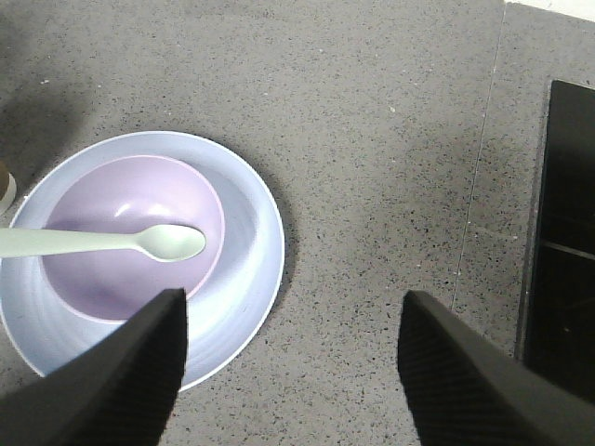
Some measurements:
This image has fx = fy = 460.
Measured along the approach axis, the fingertips are short of the purple bowl at (131, 194) by 282 millimeters.
The straight-line distance between the gripper tips and the spoon at (162, 242) is 285 millimeters.
The arm's lateral step to align the jaws with the purple bowl at (131, 194) is 142 millimeters left.
